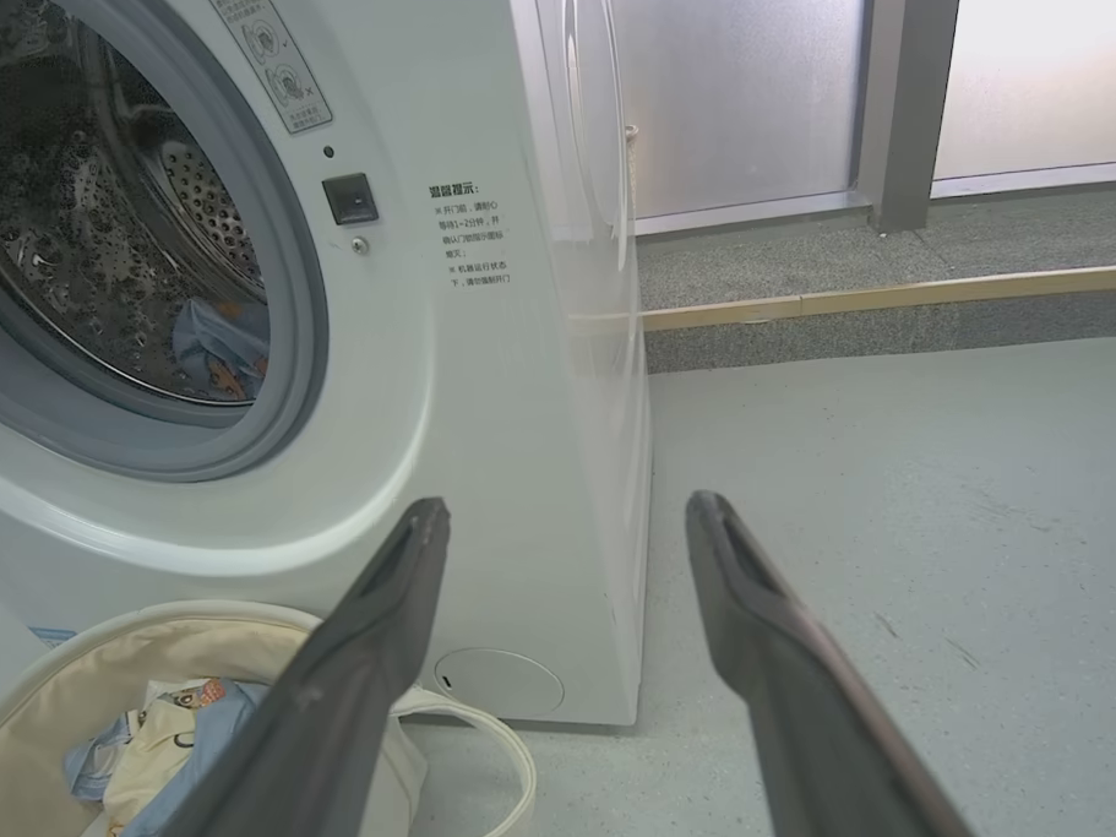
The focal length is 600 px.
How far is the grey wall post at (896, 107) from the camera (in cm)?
103.3
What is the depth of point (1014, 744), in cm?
49.2
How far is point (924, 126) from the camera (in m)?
1.01
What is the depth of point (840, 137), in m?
1.15
